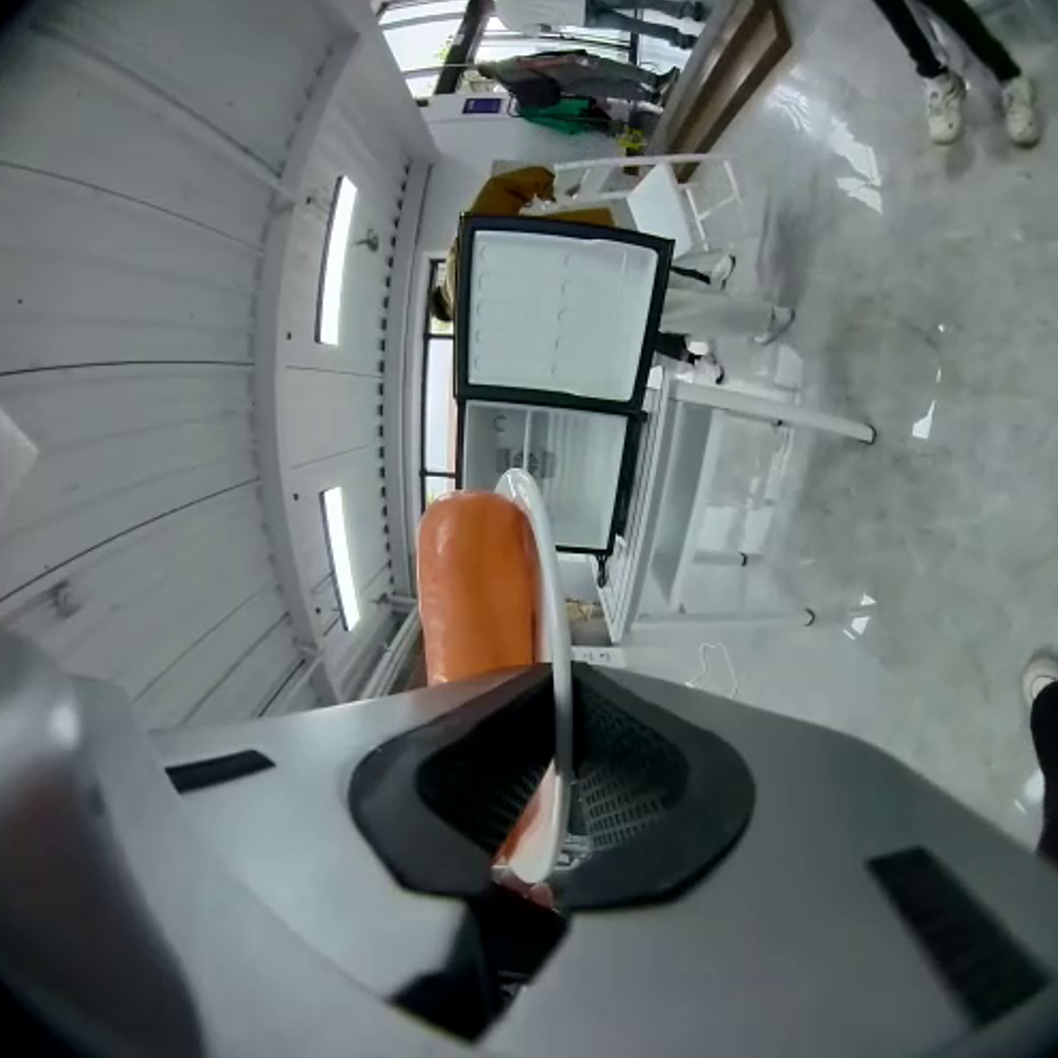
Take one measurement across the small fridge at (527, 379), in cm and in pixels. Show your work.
Actual size ≈ 43.8 cm
Opposite edges: (456, 369), (642, 397)
Apparent size = √((642 − 456)² + (397 − 369)²) = 188 px
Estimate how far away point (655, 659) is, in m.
2.426
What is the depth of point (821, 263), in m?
0.894
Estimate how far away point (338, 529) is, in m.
2.144
